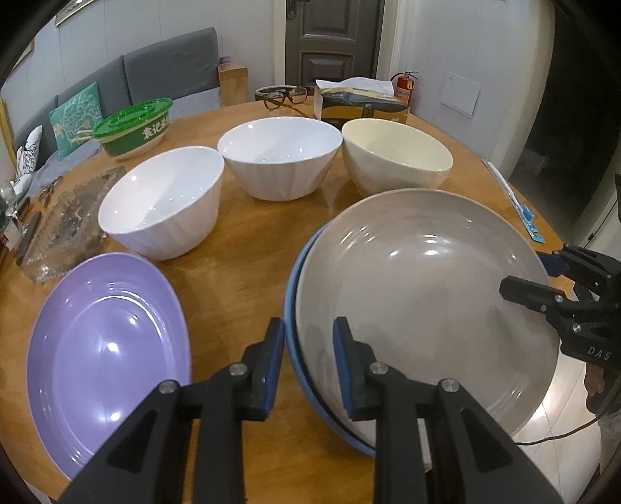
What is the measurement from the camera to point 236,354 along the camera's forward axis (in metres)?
0.14

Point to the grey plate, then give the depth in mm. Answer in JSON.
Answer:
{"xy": [427, 295], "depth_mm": 158}

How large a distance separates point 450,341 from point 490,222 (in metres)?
0.10

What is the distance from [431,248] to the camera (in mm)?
176

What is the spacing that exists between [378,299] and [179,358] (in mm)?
134

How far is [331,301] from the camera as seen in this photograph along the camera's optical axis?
0.483ft

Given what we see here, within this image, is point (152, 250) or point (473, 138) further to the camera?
point (473, 138)

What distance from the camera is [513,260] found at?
0.14 metres

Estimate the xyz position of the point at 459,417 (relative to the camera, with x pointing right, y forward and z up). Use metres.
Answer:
(0.044, 0.048, -0.045)

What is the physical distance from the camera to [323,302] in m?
0.14

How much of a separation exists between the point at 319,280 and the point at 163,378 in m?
0.12

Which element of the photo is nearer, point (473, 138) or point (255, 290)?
point (255, 290)

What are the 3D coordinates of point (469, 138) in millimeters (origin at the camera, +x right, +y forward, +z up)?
(1114, 1210, 864)

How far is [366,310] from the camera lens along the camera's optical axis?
0.15 meters

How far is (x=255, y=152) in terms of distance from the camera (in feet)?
0.79

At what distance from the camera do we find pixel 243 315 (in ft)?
0.51

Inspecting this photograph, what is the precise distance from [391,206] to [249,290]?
0.13m

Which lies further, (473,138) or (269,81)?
(269,81)
